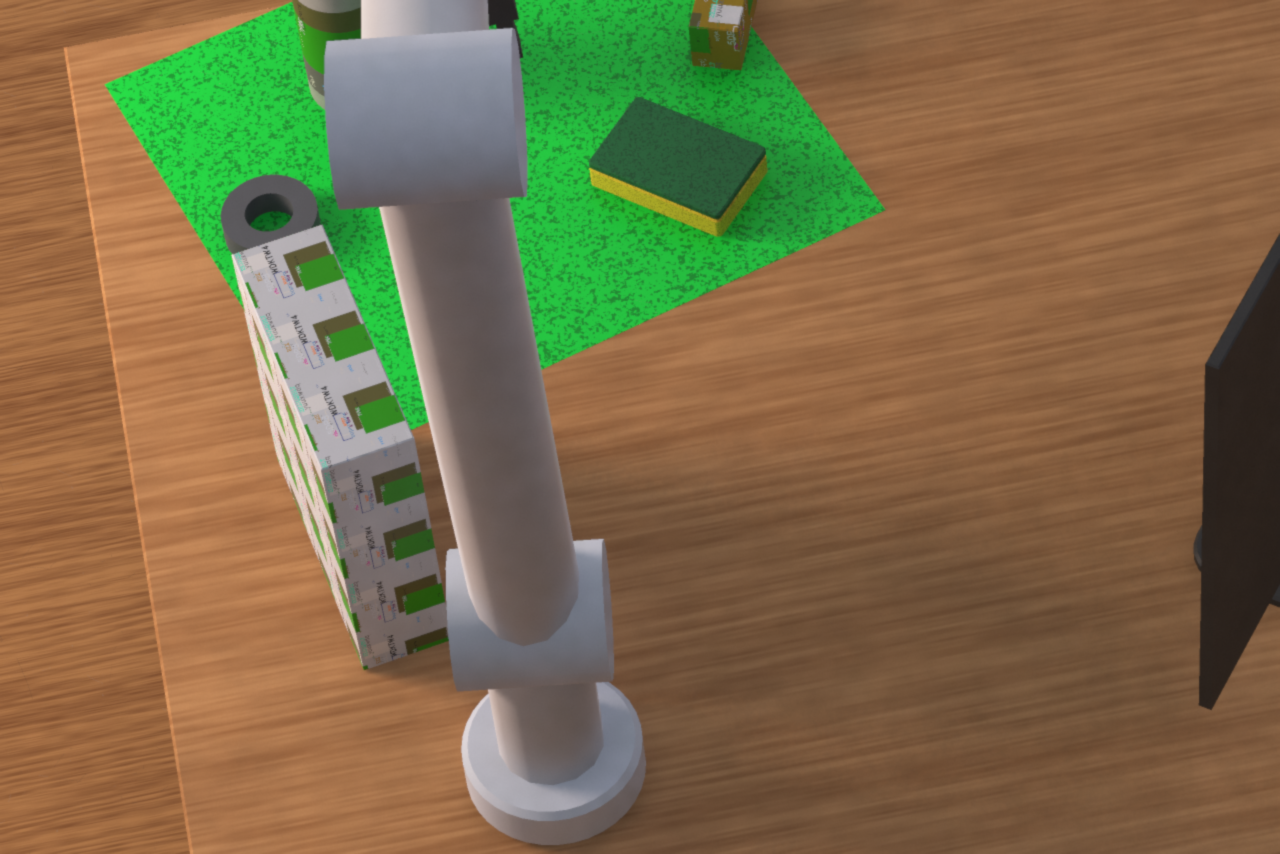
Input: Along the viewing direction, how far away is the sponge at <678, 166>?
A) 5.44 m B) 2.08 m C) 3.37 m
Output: C
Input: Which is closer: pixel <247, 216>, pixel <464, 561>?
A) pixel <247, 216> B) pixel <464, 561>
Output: B
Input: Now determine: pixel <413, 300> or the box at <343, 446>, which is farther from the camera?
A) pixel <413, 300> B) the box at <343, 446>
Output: B
